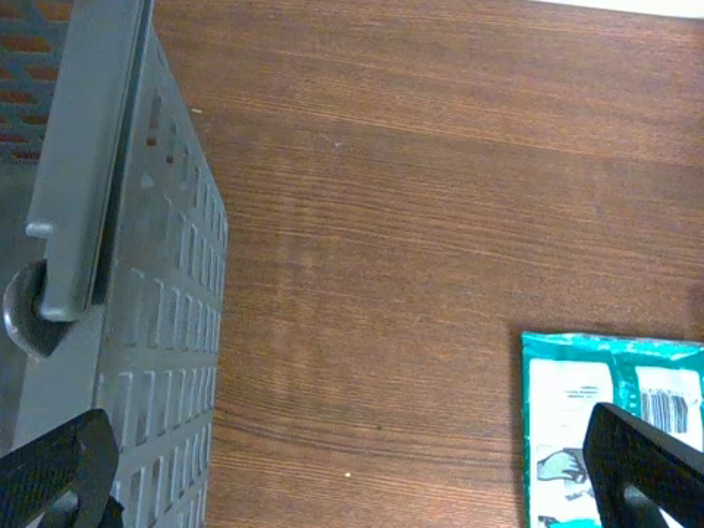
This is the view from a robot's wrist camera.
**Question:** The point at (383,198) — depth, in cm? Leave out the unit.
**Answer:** 40.5

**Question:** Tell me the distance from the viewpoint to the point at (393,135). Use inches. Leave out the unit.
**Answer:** 16.5

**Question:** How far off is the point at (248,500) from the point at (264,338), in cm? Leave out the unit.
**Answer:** 12.1

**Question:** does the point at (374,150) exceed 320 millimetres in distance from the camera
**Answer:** Yes

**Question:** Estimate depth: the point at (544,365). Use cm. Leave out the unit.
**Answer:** 36.2

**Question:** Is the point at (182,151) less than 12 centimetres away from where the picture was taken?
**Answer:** No

